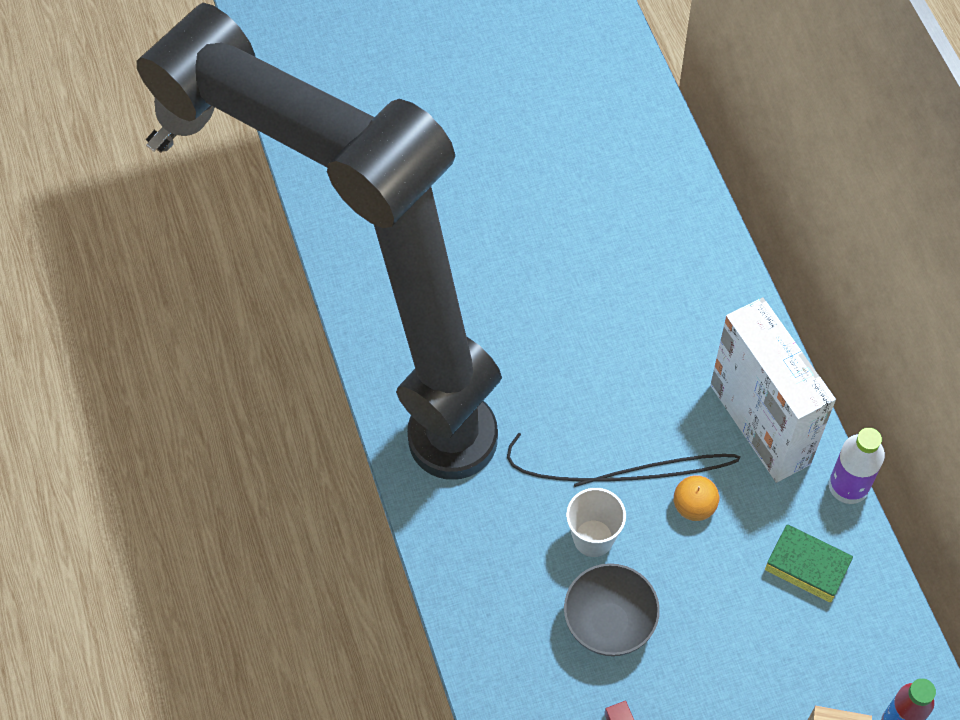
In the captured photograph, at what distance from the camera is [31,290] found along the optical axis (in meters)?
3.447

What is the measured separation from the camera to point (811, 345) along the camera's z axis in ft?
10.729

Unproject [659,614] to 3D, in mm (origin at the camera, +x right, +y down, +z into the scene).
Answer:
(229, 325, 2172)

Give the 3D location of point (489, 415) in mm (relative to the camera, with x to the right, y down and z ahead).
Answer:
(13, 76, 2325)

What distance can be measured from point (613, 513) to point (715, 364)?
0.840 feet

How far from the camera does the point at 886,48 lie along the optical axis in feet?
8.326

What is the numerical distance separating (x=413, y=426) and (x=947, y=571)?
1.119 metres

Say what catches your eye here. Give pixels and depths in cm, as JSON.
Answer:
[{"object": "bowl", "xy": [611, 609], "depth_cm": 222.6}, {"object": "cup", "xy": [595, 520], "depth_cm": 228.4}]

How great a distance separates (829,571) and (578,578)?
329 millimetres

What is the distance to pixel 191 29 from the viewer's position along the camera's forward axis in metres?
1.951

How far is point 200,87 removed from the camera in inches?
76.32

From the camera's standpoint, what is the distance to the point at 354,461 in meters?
3.259

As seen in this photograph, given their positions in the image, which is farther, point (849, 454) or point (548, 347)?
point (548, 347)

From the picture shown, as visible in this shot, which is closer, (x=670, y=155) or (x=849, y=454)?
(x=849, y=454)

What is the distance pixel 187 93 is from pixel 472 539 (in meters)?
0.720

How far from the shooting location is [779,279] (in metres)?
3.339

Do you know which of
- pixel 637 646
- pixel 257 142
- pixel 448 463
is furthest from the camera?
pixel 257 142

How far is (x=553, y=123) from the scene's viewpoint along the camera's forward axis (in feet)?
8.496
